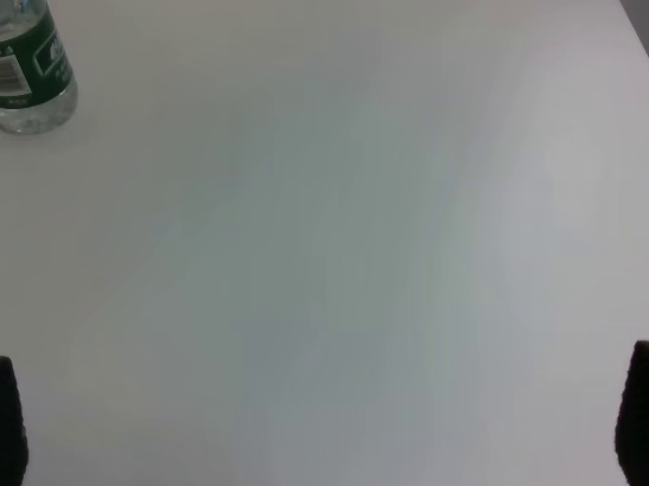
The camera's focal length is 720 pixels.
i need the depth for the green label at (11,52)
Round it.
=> 43 cm.
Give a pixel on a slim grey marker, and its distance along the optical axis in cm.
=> I can't see the slim grey marker here.
